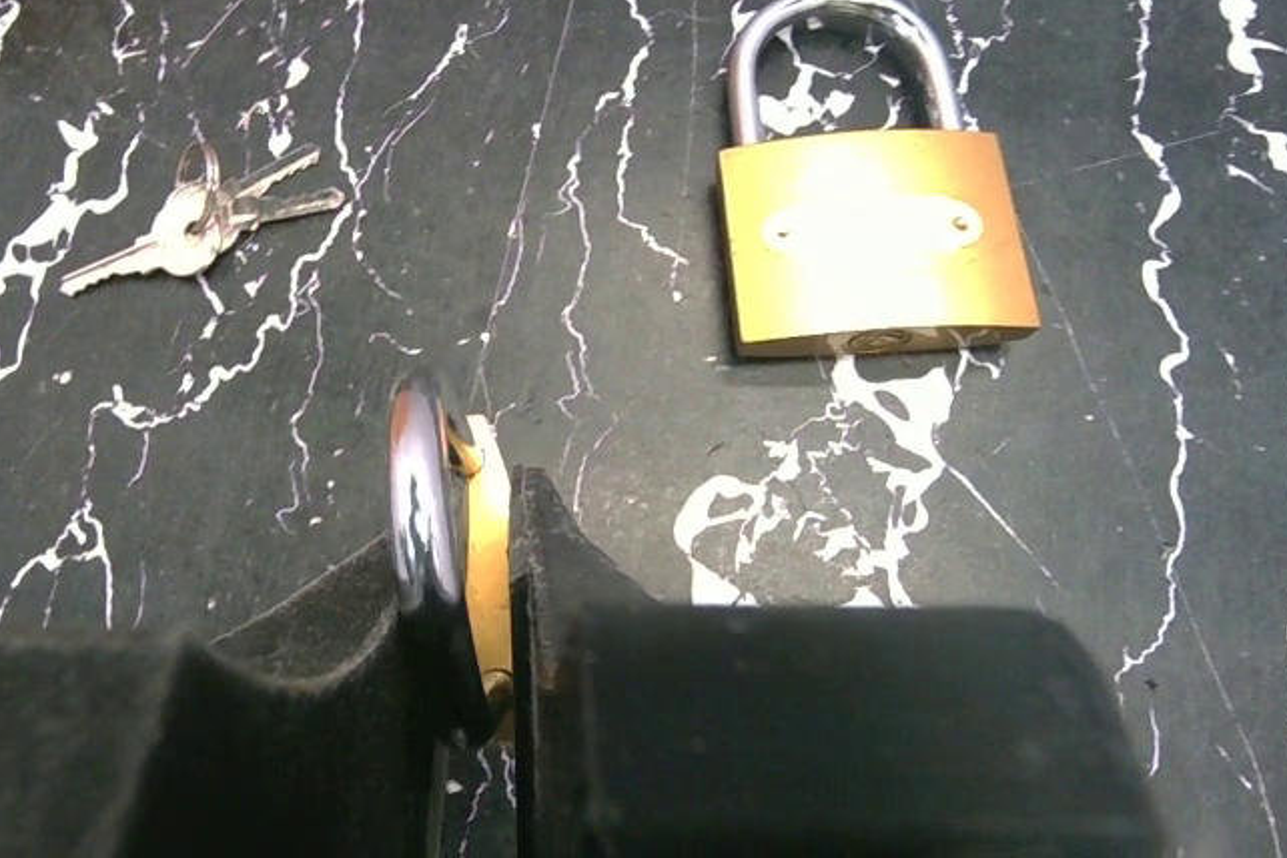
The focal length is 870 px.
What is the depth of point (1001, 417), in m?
0.20
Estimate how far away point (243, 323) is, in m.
0.22
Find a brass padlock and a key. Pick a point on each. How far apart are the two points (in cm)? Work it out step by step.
Brass padlock: at (875, 245), depth: about 19.7 cm
Key: at (177, 247), depth: about 22.1 cm
Difference in the image plane: about 16.8 cm
Depth difference = 22.1 - 19.7 = 2.4 cm
Total distance = sqrt(difference in the image plane^2 + depth difference^2) = sqrt(16.8^2 + 2.4^2) = 17.0 cm
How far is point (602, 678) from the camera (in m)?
0.04
